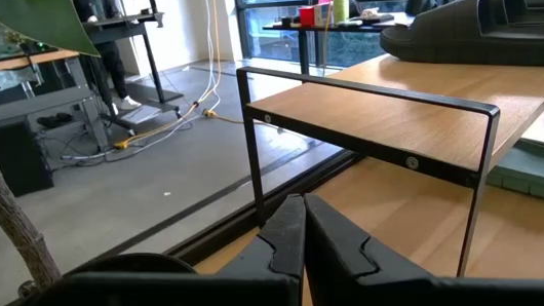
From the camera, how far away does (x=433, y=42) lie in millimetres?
380

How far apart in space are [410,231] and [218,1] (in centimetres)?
488.5

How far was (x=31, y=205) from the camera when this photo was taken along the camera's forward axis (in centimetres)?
207.2

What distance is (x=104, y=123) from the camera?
9.562ft

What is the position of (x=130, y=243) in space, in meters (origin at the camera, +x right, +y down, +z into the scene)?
(-0.704, 0.453, 1.647)

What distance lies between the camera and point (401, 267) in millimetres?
61

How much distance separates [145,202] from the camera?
6.476 ft

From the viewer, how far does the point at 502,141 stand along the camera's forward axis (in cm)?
19.8

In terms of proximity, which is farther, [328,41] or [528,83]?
[328,41]

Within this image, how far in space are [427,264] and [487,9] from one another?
0.32 m

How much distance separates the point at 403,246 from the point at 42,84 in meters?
3.14

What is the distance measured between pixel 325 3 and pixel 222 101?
1.66m

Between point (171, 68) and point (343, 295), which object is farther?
point (171, 68)

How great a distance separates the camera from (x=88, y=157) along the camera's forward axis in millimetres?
2582

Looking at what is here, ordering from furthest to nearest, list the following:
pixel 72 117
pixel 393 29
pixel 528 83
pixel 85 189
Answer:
pixel 72 117 → pixel 85 189 → pixel 393 29 → pixel 528 83

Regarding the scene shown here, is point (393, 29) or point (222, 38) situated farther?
point (222, 38)

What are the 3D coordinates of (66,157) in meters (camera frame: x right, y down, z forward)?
(-1.592, 0.036, 2.547)

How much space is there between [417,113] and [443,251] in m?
0.14

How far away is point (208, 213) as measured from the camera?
71.53 inches

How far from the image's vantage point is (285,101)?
31.8cm

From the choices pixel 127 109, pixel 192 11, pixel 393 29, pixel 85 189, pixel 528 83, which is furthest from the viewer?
pixel 192 11

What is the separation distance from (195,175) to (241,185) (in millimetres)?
379

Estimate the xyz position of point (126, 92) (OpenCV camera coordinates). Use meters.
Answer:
(-1.495, -0.618, 3.401)
